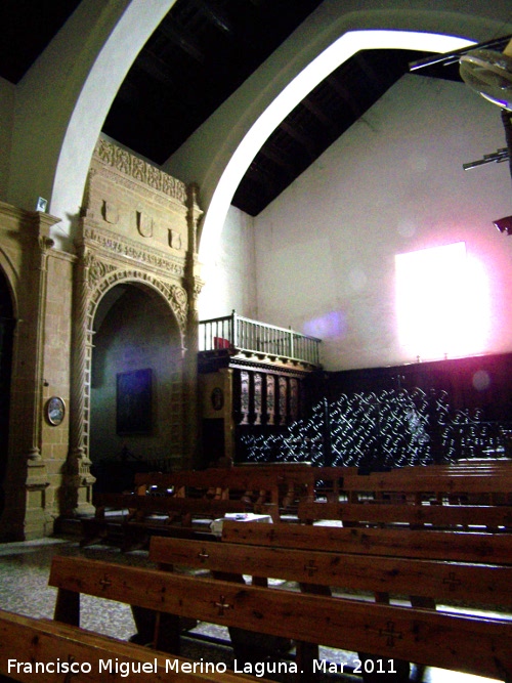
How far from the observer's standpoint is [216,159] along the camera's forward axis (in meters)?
12.6

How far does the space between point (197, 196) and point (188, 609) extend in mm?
11714

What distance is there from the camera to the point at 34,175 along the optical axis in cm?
946

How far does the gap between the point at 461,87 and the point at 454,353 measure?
24.0ft

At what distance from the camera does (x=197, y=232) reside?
499 inches

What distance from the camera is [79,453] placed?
9.02 m

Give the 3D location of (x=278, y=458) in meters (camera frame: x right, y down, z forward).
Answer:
(0.49, 2.62, 11.98)

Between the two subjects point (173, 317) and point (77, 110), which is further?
point (173, 317)

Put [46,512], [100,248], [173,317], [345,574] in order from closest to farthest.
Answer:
[345,574] → [46,512] → [100,248] → [173,317]

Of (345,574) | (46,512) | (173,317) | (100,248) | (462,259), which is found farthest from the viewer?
(462,259)

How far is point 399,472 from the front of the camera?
223 inches

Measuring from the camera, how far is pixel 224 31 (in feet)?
38.9

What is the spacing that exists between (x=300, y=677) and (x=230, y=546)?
59 centimetres

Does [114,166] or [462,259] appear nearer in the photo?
[114,166]

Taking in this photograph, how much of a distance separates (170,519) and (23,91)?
8.66 metres

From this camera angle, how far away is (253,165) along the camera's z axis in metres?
16.2

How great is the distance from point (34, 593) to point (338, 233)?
13786 millimetres

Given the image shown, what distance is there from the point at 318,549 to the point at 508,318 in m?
12.2

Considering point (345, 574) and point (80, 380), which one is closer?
point (345, 574)

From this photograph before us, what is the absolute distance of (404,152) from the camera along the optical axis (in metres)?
15.5

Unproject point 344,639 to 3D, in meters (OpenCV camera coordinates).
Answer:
(0.27, 0.92, 1.66)

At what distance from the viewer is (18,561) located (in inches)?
238

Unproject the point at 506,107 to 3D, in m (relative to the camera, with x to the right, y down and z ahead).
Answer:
(1.90, -1.78, 4.05)
